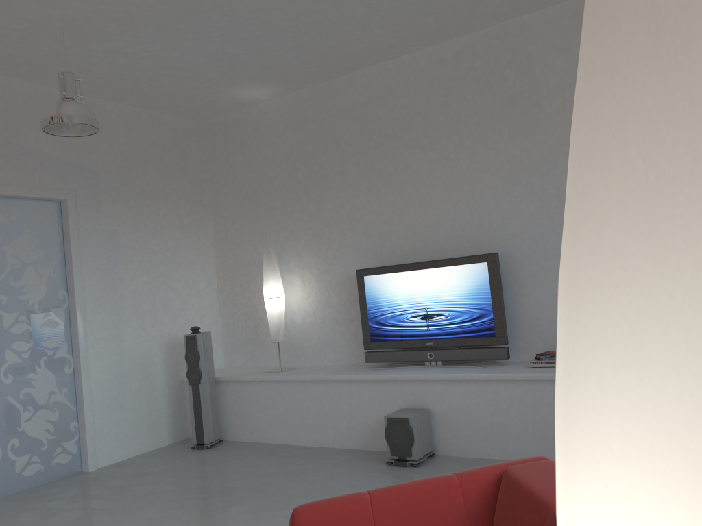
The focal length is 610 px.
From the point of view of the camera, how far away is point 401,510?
2002 mm

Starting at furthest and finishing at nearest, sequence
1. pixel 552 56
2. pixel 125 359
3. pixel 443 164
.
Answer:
pixel 125 359 → pixel 443 164 → pixel 552 56

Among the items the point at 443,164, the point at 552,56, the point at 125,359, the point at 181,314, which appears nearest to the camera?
the point at 552,56

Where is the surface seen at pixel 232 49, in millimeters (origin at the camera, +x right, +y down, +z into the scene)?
(-1002, -1799, 5122)

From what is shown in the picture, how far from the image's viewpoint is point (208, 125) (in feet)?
23.1

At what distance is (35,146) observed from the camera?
5.37 metres

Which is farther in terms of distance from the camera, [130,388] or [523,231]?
[130,388]

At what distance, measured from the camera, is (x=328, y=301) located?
616cm

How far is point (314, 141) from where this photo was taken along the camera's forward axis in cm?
622

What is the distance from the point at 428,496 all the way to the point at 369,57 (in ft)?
14.6

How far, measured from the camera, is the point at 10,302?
5.13 meters

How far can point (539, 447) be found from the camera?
4421 mm

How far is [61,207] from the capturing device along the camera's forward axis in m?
5.60

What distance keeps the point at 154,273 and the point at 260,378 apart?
1611mm

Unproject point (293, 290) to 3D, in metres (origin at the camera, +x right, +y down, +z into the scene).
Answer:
(-0.60, 0.29, 6.40)

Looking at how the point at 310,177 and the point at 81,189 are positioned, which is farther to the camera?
the point at 310,177

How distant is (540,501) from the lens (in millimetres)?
1748

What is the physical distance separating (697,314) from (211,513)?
4.27 m

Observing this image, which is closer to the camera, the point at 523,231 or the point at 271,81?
the point at 523,231

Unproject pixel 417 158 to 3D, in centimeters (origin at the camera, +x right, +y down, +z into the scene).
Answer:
(61, -96, 558)

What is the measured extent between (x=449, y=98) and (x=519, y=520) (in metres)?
4.25

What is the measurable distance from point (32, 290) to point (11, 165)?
1.08 meters

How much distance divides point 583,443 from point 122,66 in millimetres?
5637
